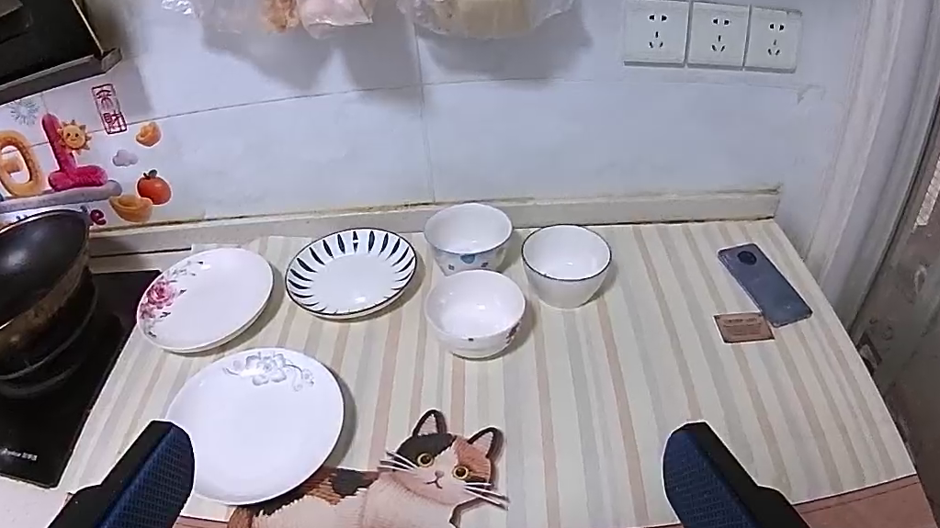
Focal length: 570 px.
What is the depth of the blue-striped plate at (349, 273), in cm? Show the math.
Actual size ≈ 18.1 cm
Opposite edges: (292, 300), (413, 247)
Size in the image = √((413 − 292)² + (300 − 247)²) = 132 px
Depth = focal length × actual size / size in the image = 570 × 18.1 / 132 = 78.2 cm
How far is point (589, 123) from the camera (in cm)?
72.3
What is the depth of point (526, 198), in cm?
80.6
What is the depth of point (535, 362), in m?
0.630
